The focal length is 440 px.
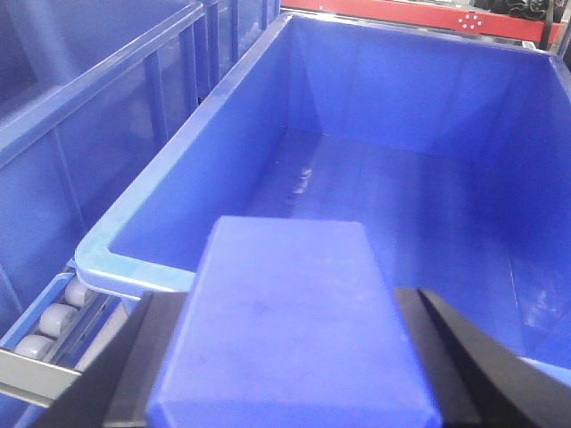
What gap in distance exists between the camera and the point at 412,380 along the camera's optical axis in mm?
70

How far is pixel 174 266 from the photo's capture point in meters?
0.340

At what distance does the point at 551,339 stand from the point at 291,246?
1.178ft

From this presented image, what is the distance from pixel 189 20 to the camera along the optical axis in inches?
22.89

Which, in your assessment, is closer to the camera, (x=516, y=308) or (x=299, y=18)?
(x=516, y=308)

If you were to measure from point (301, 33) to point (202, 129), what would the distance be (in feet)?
0.953

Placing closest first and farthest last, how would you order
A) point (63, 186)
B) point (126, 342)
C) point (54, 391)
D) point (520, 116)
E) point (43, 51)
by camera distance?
point (126, 342) < point (54, 391) < point (63, 186) < point (520, 116) < point (43, 51)

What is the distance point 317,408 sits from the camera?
0.061m

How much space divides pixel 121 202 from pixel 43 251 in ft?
0.548

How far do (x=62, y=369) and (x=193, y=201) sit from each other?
0.174 metres

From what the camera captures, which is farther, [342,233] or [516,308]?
[516,308]

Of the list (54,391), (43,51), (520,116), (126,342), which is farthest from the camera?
(43,51)

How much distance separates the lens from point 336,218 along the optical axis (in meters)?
0.523

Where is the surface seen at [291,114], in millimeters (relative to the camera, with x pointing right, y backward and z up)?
(6, -649, 124)

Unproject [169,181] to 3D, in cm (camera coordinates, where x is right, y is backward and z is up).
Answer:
(-8.3, -31.1, 1.2)

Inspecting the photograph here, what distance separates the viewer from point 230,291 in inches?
3.44

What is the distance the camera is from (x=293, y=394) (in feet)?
0.207

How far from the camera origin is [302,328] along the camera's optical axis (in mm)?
77

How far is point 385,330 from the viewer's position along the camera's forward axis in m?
0.078

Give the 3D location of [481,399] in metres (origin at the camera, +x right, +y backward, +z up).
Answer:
(0.033, -0.075, -0.034)

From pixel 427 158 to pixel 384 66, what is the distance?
146mm

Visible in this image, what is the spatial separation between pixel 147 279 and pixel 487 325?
1.063ft

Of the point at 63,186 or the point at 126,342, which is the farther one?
the point at 63,186
